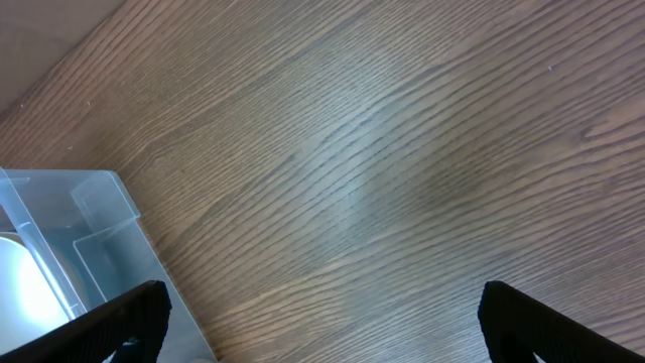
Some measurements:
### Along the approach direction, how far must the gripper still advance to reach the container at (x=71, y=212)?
23.4 cm forward.

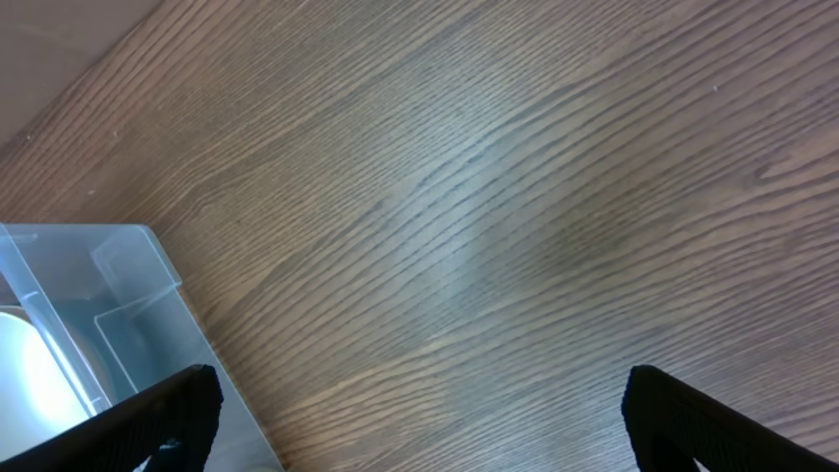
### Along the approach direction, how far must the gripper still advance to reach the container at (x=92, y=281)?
22.4 cm forward.

